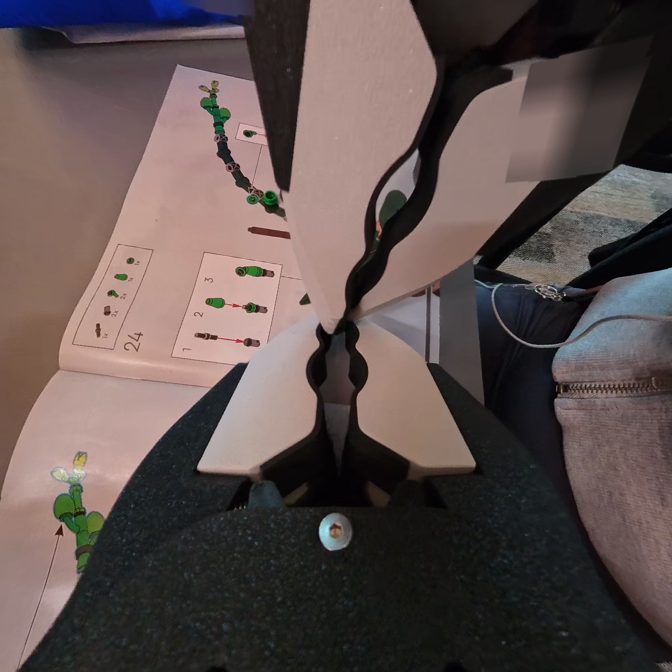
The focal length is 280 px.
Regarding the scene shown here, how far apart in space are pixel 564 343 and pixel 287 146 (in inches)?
9.26

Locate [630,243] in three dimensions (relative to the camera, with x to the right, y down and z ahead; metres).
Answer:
(0.424, -0.134, 0.406)

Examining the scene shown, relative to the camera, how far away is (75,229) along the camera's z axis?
143 mm

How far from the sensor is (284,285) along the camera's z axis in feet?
0.489

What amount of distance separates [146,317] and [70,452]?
0.063 metres

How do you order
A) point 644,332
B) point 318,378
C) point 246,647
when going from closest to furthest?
point 246,647, point 318,378, point 644,332

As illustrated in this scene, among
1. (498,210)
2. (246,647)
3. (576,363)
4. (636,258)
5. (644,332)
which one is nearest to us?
(246,647)

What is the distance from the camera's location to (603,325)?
0.631ft

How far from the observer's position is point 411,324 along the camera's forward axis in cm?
15.2

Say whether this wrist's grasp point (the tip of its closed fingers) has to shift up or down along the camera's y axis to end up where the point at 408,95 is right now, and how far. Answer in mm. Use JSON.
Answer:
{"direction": "up", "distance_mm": 40}

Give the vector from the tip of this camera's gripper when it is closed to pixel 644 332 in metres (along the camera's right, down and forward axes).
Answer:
(0.183, 0.007, 0.023)

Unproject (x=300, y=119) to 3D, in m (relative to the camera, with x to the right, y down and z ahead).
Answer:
(-0.008, -0.048, 0.062)

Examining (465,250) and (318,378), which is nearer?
(465,250)

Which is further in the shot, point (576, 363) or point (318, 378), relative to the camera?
point (576, 363)

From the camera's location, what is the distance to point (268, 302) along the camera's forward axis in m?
0.146

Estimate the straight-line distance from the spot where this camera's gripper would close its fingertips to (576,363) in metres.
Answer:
0.172

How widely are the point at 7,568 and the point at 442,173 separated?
7.78 inches

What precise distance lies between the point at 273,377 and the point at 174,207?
0.408 feet

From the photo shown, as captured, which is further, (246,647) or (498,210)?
(498,210)

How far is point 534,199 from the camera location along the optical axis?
0.071m

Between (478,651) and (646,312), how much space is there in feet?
0.760

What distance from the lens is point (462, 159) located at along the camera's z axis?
0.066 metres

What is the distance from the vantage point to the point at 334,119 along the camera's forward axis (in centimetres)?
6.2

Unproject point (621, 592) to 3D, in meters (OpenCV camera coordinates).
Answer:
(0.189, 0.170, 0.187)

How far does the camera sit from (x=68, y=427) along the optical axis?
119mm

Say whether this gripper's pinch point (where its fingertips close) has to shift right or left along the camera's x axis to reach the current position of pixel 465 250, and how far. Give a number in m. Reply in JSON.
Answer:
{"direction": "right", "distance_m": 0.038}

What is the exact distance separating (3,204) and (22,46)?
11.2 centimetres
